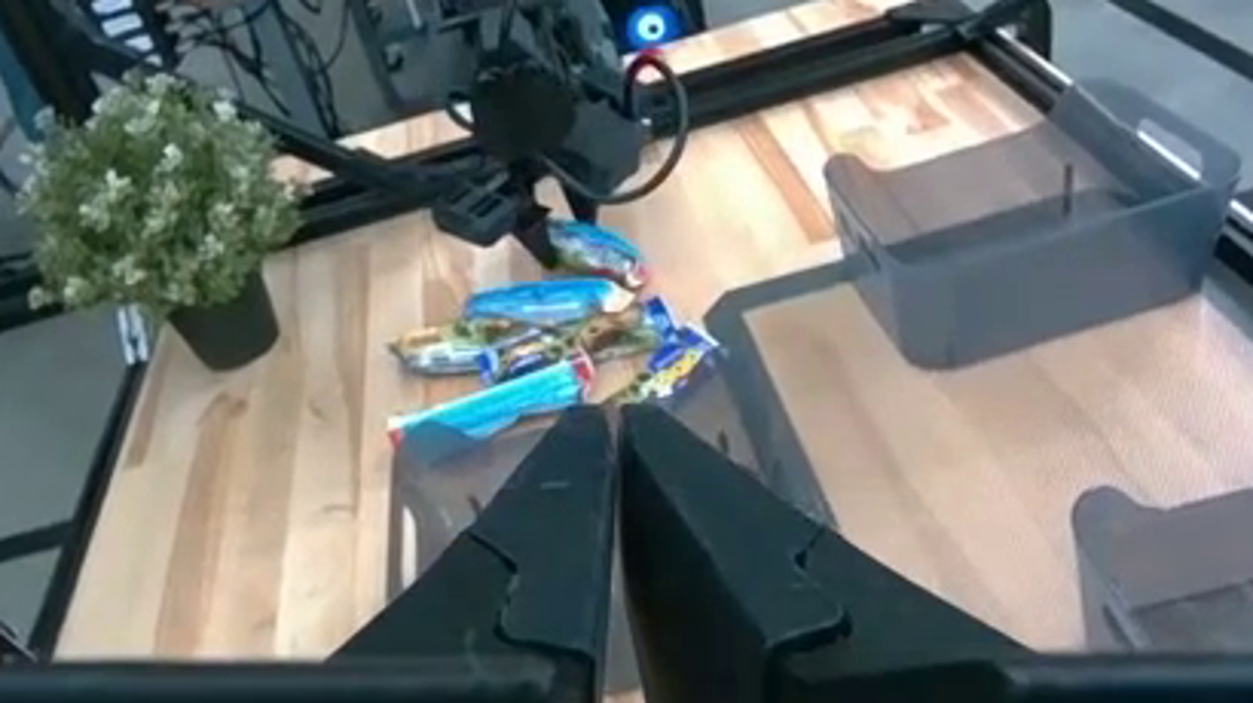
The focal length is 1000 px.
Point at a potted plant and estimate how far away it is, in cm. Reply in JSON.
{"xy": [157, 200], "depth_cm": 63.2}
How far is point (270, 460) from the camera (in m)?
0.664
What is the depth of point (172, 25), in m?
1.848
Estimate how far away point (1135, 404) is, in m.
0.518
